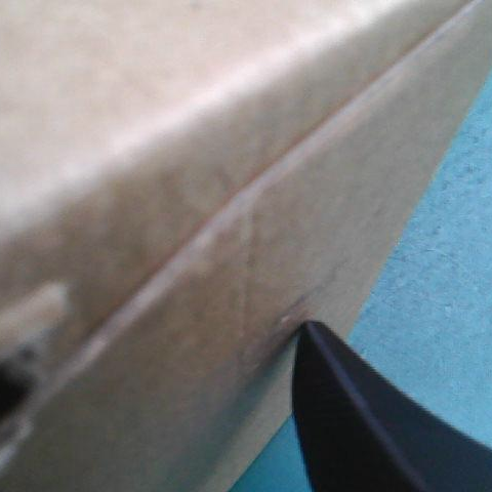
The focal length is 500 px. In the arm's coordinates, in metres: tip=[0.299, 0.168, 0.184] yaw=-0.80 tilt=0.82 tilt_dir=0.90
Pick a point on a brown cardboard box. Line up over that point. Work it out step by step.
Brown cardboard box: pixel (118, 192)
Spot straight below the gripper: (194, 355)
Error right in the image ≈ 0.002 m
Error up in the image ≈ -0.001 m
Image right, in the arm's axes = (cos(yaw), sin(yaw)) = (cos(-0.80), sin(-0.80)) = (0.697, -0.717)
Image up, in the arm's axes = (-sin(yaw), cos(yaw)) = (0.717, 0.697)
Move = error right * image right + error up * image up = 0.002 * (0.697, -0.717) + (-0.001) * (0.717, 0.697) = (0.001, -0.002) m
New position = tip + move = (0.299, 0.168) + (0.001, -0.002) = (0.300, 0.166) m
Distance to move = sqrt(0.001^2 + (-0.002)^2) = 0.002 m
Lined up already (within 0.02 m)? 0.002 < 0.02, so yes
